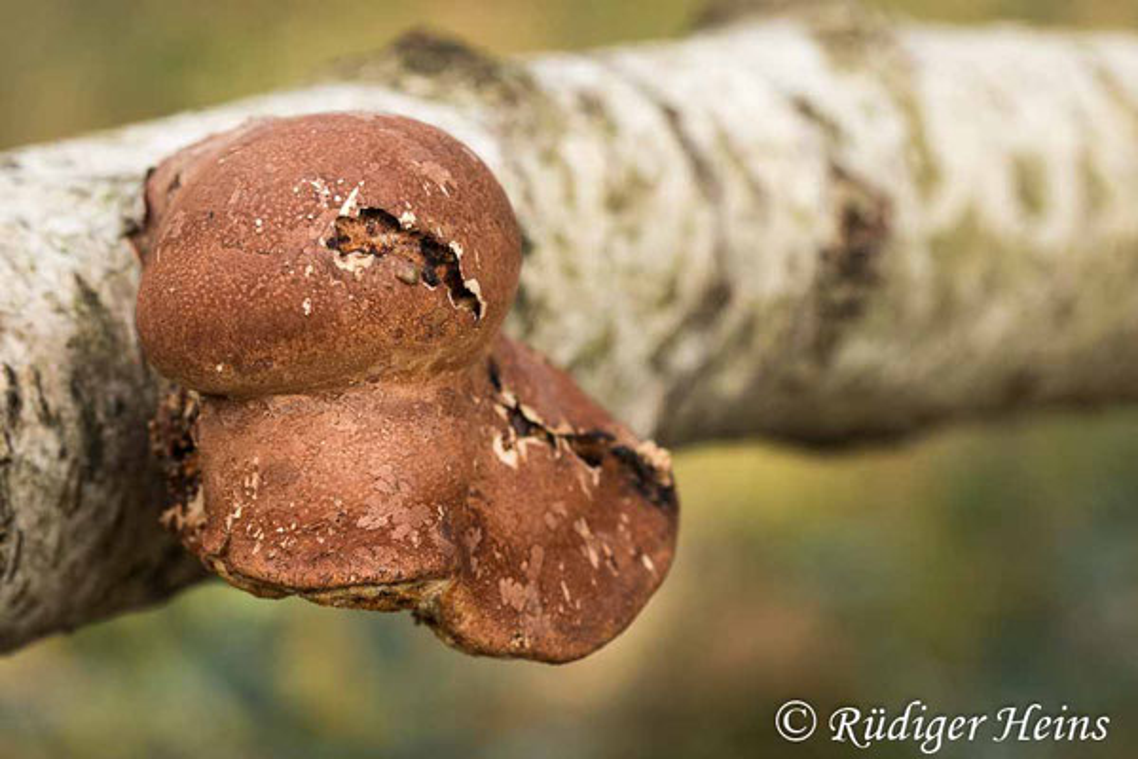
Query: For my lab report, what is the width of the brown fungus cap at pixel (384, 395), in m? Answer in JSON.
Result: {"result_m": 0.069}
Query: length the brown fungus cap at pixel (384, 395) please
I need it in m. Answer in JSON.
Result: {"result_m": 0.105}
